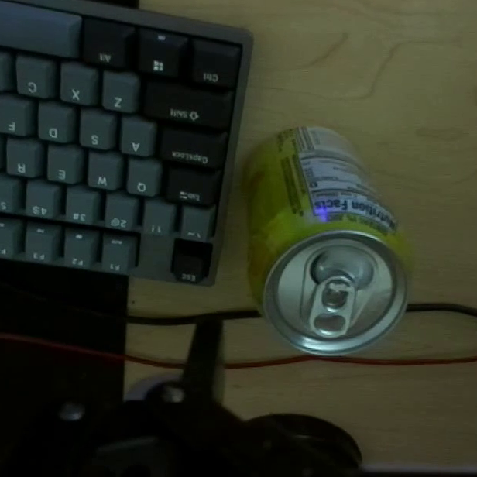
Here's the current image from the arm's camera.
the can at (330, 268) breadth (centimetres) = 6
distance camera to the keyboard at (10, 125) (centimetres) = 27
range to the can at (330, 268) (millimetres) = 215
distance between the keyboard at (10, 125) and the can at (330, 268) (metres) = 0.17
